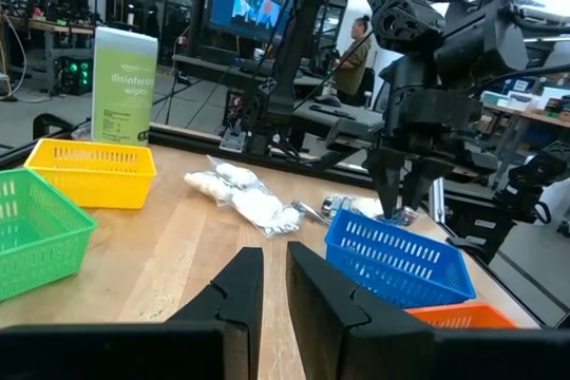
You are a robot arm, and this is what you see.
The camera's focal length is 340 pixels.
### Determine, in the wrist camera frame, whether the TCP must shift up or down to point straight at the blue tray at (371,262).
down

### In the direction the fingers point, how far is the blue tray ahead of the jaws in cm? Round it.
21 cm

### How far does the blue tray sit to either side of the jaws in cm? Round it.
12 cm to the right

